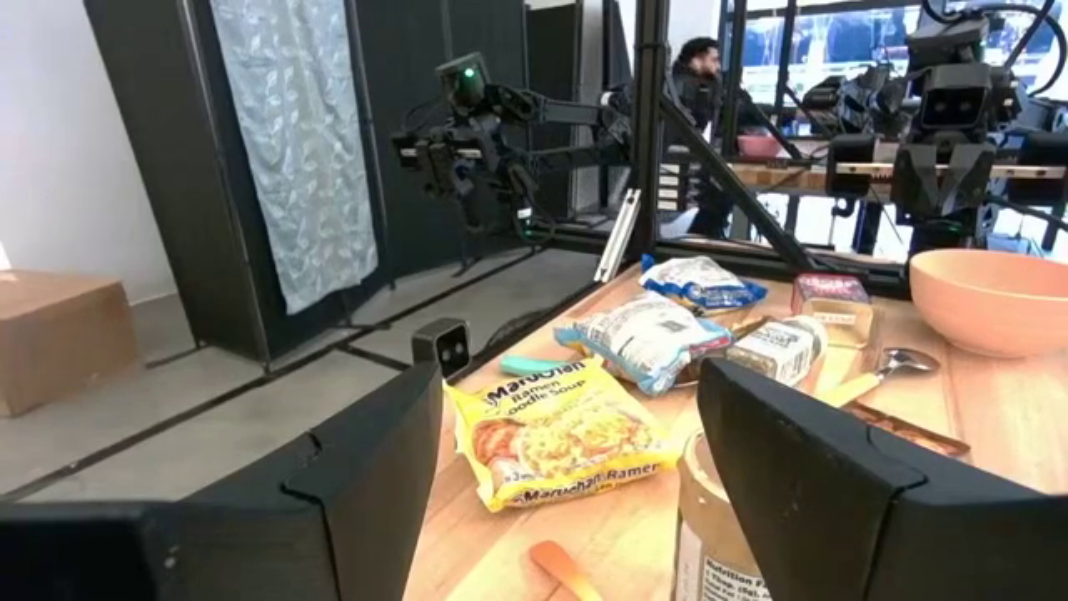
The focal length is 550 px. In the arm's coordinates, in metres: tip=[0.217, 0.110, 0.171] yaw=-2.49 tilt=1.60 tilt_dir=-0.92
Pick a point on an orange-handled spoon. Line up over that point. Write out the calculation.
Orange-handled spoon: pixel (551, 556)
Where the gripper would land: below the image
Offset right in the image ≈ -0.013 m
Offset up in the image ≈ 0.142 m
Image right, in the arm's axes = (cos(yaw), sin(yaw)) = (cos(-2.49), sin(-2.49)) = (-0.795, -0.606)
Image up, in the arm's axes = (-sin(yaw), cos(yaw)) = (0.606, -0.795)
Move = offset right × image right + offset up × image up = -0.013 × (-0.795, -0.606) + 0.142 × (0.606, -0.795) = (0.096, -0.105) m
Target = tip + move = (0.217, 0.110) + (0.096, -0.105) = (0.313, 0.005) m
Length of the move = √(0.096² + (-0.105)²) = 0.142 m
Already lined up (within 0.02 m)? 0.142 ≥ 0.02, so no
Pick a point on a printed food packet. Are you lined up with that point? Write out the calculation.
Printed food packet: pixel (561, 439)
Where the gripper would land: below the image
Offset right in the image ≈ -0.002 m
Offset up in the image ≈ 0.197 m
Image right, in the arm's axes = (cos(yaw), sin(yaw)) = (cos(-2.49), sin(-2.49)) = (-0.795, -0.606)
Image up, in the arm's axes = (-sin(yaw), cos(yaw)) = (0.606, -0.795)
Move = offset right × image right + offset up × image up = -0.002 × (-0.795, -0.606) + 0.197 × (0.606, -0.795) = (0.121, -0.155) m
Target = tip + move = (0.217, 0.110) + (0.121, -0.155) = (0.338, -0.045) m
Length of the move = √(0.121² + (-0.155)²) = 0.197 m
Lined up (within 0.02 m)? 0.197 ≥ 0.02, so no
